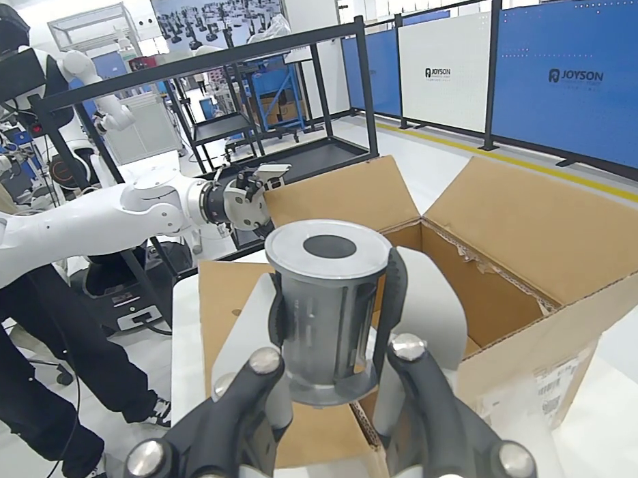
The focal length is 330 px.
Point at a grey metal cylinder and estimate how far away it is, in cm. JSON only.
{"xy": [329, 265], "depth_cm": 10.9}
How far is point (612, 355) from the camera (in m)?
1.121
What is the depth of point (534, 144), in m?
2.300
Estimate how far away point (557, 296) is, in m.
0.330
